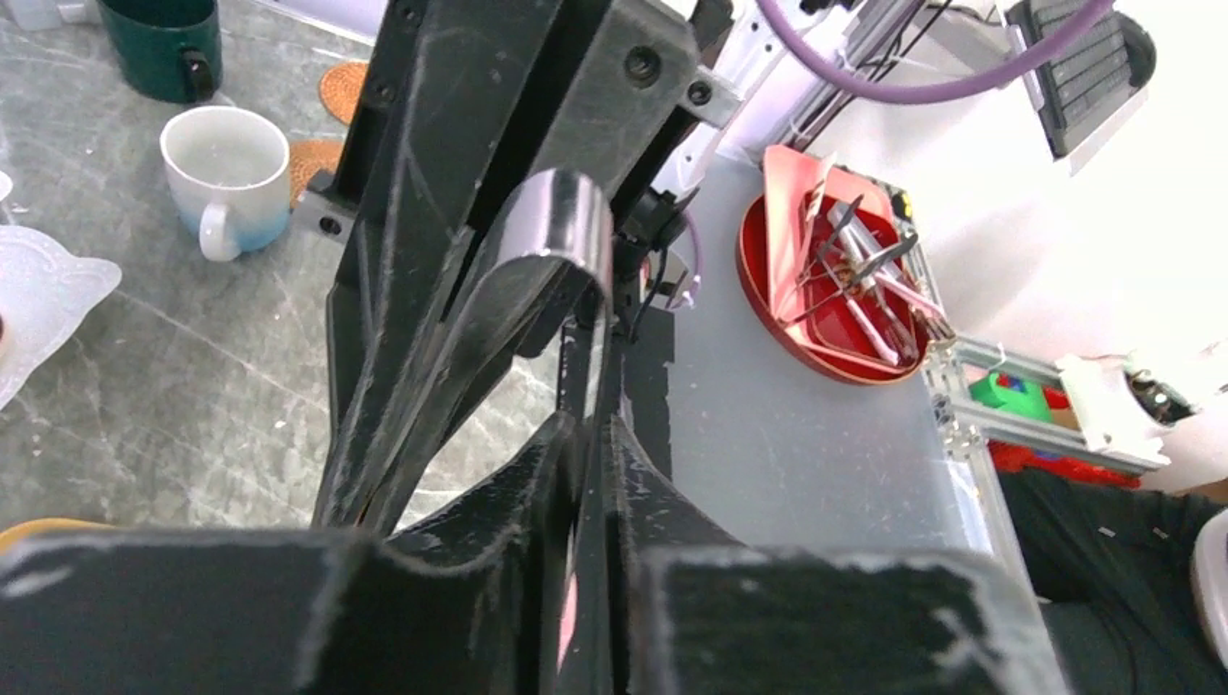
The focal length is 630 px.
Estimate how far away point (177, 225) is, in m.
0.533
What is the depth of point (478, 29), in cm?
11.3
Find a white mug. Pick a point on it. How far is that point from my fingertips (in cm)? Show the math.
Where the fingertips would meet: at (586, 425), depth ~ 14.9 cm
White mug: at (223, 145), depth ~ 51.3 cm
Ahead = object depth - fingertip depth = 51.3 - 14.9 = 36.4 cm
Right of the fingertips ~ -31.6 cm
Down from the fingertips ~ -18.8 cm
Straight-line distance = sqrt(ahead**2 + right**2 + down**2) = sqrt(36.4**2 + (-31.6)**2 + (-18.8)**2) = 51.7 cm
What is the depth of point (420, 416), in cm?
11.7
